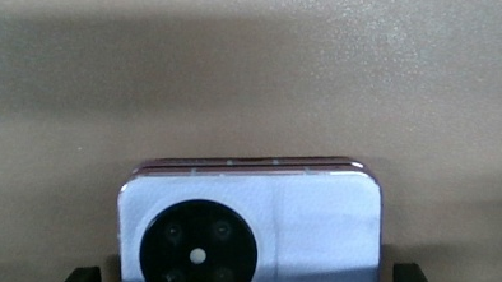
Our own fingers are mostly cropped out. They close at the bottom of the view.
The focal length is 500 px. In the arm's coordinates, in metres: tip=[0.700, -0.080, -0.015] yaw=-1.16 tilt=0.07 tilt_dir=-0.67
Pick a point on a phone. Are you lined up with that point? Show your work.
Phone: pixel (250, 257)
Where the gripper would land: (248, 273)
Gap right in the picture ~ 0.001 m
Gap up in the picture ~ 0.015 m
Picture right, in the arm's axes = (cos(yaw), sin(yaw)) = (cos(-1.16), sin(-1.16)) = (0.399, -0.917)
Picture up, in the arm's axes = (-sin(yaw), cos(yaw)) = (0.917, 0.399)
Move = gap right * picture right + gap up * picture up = 0.001 * (0.399, -0.917) + 0.015 * (0.917, 0.399) = (0.014, 0.005) m
Goal = tip + move = (0.700, -0.080) + (0.014, 0.005) = (0.714, -0.075) m
Length of the move = sqrt(0.014**2 + 0.005**2) = 0.015 m
Lined up (within 0.02 m)? 0.015 < 0.02, so yes
